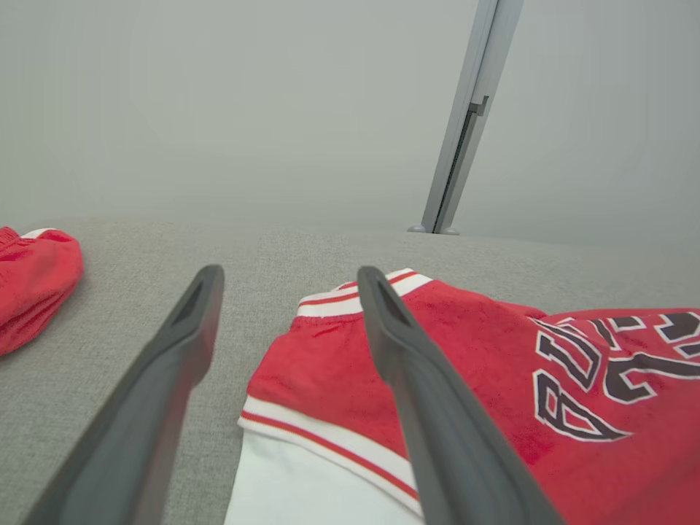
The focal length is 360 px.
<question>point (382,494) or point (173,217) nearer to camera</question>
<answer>point (382,494)</answer>
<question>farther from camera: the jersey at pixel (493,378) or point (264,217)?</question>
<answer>point (264,217)</answer>
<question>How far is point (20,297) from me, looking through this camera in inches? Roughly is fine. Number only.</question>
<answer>8</answer>
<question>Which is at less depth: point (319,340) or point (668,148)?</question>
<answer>point (319,340)</answer>
